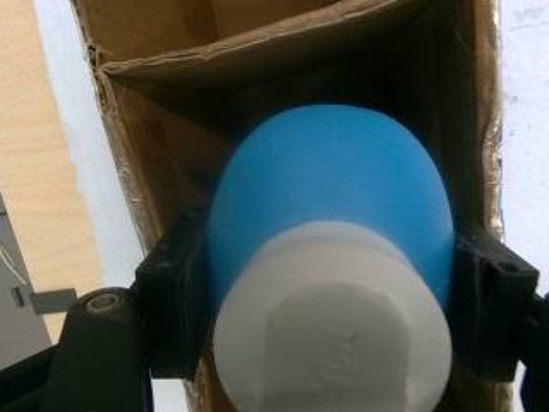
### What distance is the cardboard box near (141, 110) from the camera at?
~11.7 cm

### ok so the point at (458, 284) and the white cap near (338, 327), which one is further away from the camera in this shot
the point at (458, 284)

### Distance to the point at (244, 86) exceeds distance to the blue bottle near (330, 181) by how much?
~15.3 cm

